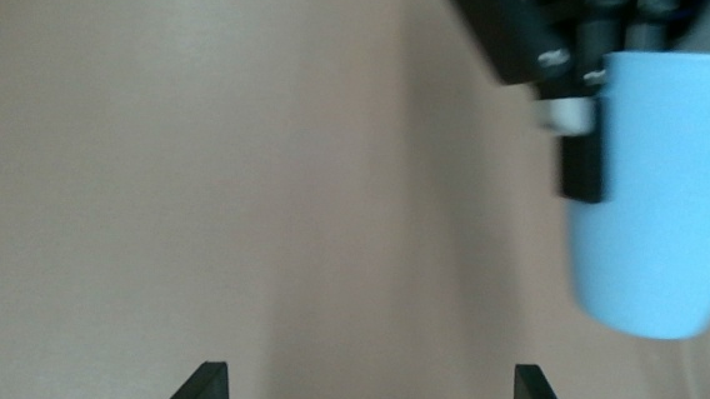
In the left-right direction, the small light-blue plastic cup at <698, 121> is displaced from the claw by 11 cm right.
In the wrist camera frame, the gripper points at the small light-blue plastic cup at <698, 121> by going up.
